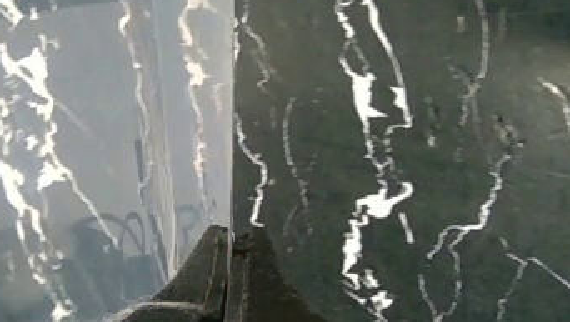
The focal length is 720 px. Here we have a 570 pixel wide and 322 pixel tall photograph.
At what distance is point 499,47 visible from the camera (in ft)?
0.685

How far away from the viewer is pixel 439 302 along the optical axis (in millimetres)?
256

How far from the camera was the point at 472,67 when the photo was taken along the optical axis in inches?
8.48

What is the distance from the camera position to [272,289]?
0.346 feet

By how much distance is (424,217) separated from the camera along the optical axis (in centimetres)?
24.5

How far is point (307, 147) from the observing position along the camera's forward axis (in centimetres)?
25.6

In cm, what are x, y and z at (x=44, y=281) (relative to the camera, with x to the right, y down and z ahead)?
(-12.5, 6.2, 37.2)

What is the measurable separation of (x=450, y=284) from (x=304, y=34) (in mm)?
99

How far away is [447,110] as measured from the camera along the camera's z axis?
22.5 centimetres

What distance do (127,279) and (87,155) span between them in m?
0.063

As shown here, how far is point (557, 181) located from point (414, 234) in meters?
0.053

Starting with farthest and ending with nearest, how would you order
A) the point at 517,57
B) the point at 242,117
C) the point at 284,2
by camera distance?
the point at 242,117, the point at 284,2, the point at 517,57

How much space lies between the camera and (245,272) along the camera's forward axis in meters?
0.113

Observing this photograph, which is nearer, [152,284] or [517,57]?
[517,57]

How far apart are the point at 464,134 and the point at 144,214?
0.489 ft

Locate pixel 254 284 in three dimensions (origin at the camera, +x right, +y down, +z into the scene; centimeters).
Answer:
(-0.5, 1.8, 10.7)

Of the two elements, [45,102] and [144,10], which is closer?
[144,10]

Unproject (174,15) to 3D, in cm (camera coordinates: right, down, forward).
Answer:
(-4.0, -5.2, 26.1)

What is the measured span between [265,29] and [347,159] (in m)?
0.052

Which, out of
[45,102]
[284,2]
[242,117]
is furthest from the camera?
[45,102]

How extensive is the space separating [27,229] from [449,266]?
21.7cm

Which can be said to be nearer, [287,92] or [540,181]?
[540,181]

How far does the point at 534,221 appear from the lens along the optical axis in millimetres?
225
